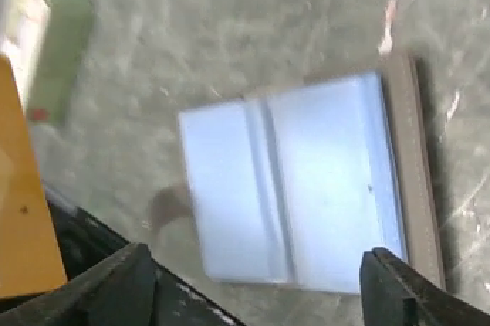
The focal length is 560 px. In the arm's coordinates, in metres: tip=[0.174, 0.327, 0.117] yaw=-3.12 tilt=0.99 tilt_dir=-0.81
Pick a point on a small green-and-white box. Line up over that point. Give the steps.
Small green-and-white box: pixel (47, 16)
Spot straight below the gripper: (458, 192)
Error right in the image ~ -0.273 m
Error up in the image ~ 0.081 m
Image right, in the arm's axes = (cos(yaw), sin(yaw)) = (cos(-3.12), sin(-3.12)) = (-1.000, -0.022)
Image up, in the arm's axes = (-sin(yaw), cos(yaw)) = (0.022, -1.000)
Move = error right * image right + error up * image up = -0.273 * (-1.000, -0.022) + 0.081 * (0.022, -1.000) = (0.275, -0.075) m
New position = tip + move = (0.174, 0.327) + (0.275, -0.075) = (0.449, 0.252) m
Distance to move = sqrt(0.275**2 + (-0.075)**2) = 0.285 m
Lined up before the move (within 0.02 m)? 0.285 >= 0.02, so no
